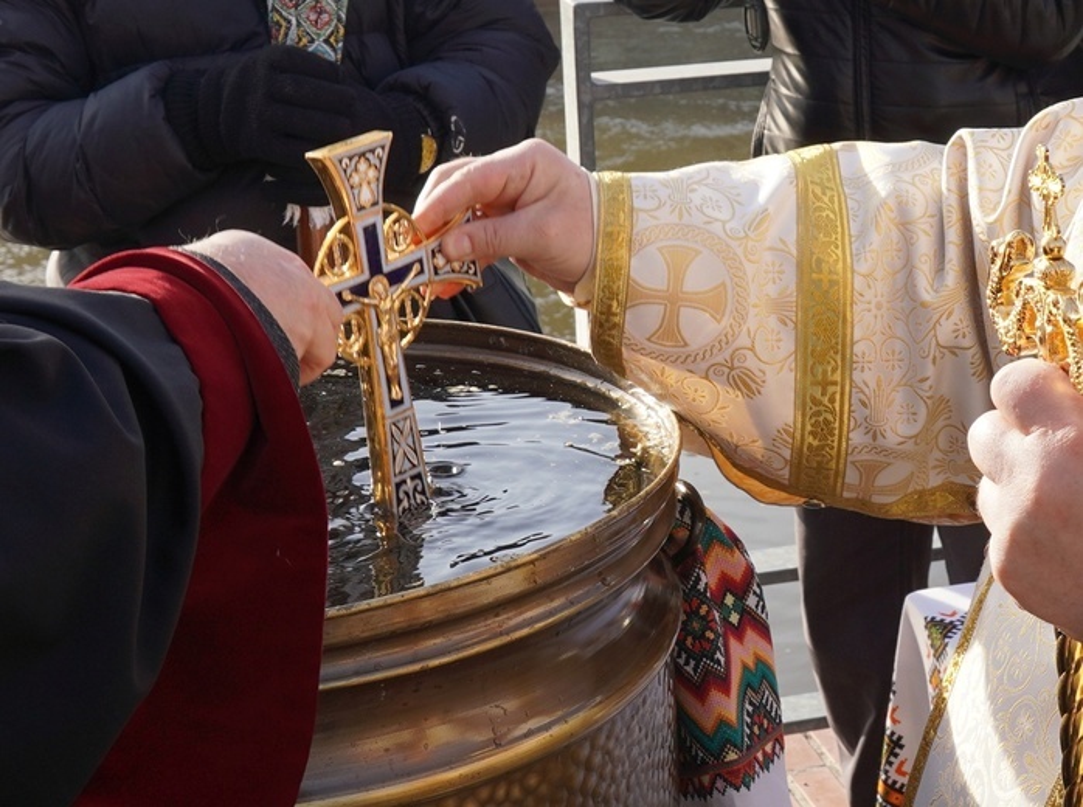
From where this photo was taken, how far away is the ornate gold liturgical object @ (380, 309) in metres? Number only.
1.71
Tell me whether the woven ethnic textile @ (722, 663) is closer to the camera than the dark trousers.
Yes.
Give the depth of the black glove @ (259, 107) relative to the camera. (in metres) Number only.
2.24
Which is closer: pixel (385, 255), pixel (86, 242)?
pixel (385, 255)
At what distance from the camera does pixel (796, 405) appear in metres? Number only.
1.93
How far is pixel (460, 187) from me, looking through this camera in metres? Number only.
1.82
